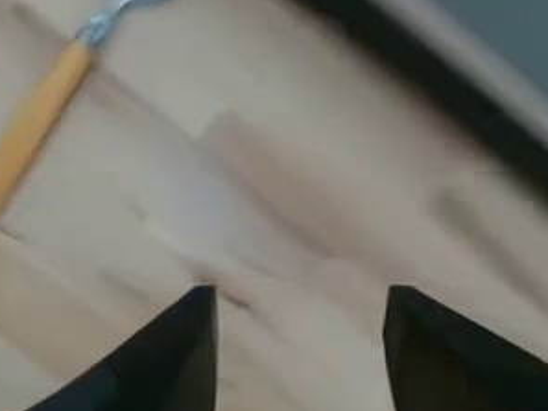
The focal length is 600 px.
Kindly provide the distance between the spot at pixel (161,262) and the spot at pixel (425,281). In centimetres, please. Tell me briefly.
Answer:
The distance is about 13.8 cm.
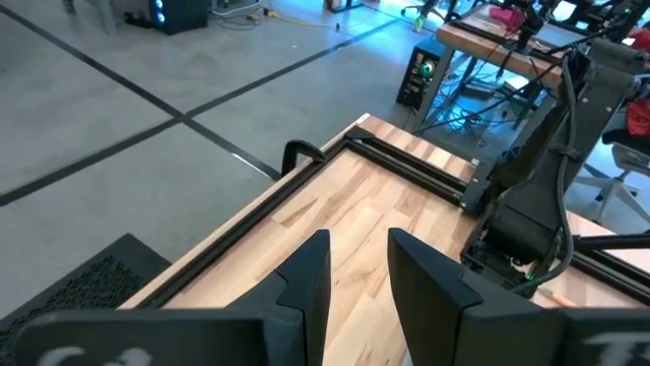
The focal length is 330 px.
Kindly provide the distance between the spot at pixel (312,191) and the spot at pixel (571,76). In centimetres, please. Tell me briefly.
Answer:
The distance is about 47.5 cm.
